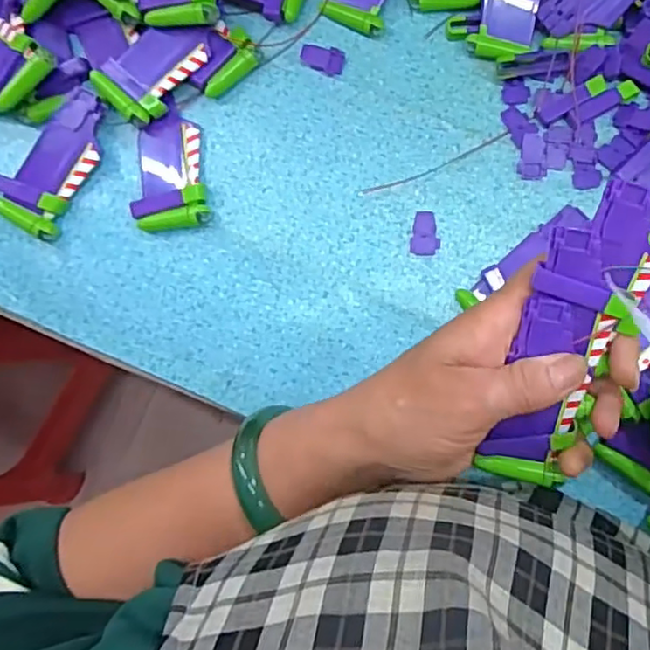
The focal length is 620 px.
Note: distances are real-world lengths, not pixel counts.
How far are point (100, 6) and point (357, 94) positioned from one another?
165mm

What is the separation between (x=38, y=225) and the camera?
16.01 inches

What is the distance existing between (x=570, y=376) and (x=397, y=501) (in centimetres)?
8.8

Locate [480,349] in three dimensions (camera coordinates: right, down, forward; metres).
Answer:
(0.068, 0.010, 0.260)

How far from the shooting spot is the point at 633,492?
1.114 ft

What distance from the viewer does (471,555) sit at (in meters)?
0.22

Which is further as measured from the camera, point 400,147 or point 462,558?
point 400,147

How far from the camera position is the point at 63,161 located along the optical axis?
15.93 inches

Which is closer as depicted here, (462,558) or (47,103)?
(462,558)

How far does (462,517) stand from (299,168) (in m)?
0.23

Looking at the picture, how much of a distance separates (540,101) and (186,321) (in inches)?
9.97

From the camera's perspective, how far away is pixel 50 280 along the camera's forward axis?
41.6cm

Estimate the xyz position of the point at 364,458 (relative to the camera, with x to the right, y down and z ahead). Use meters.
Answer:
(0.019, 0.056, 0.276)

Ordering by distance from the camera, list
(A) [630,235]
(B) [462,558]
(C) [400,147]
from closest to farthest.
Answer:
(B) [462,558], (A) [630,235], (C) [400,147]

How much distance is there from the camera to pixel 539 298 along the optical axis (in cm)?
25.3

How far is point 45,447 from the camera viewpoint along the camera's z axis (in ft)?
3.67

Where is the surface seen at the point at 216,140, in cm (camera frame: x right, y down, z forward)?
(-6.5, -11.7, 39.8)

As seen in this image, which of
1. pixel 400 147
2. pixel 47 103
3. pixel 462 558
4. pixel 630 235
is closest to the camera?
pixel 462 558

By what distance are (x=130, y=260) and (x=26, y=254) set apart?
0.06 m

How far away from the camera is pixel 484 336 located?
0.26 metres

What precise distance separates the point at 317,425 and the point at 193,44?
0.25m

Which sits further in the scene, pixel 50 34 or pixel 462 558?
pixel 50 34

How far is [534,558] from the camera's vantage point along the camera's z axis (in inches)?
8.95
